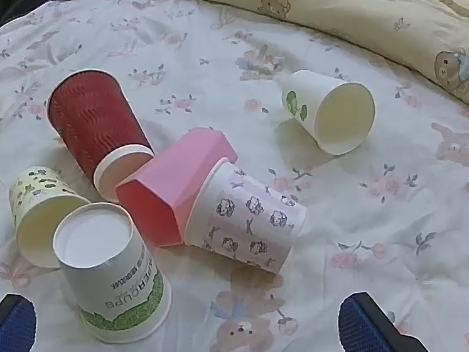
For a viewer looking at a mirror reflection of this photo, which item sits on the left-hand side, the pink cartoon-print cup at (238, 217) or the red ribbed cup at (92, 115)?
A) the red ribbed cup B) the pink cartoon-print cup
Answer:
B
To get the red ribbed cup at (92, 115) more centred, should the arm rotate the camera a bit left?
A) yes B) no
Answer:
A
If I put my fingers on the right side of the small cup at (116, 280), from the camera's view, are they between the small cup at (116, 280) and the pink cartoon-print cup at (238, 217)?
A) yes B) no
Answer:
A
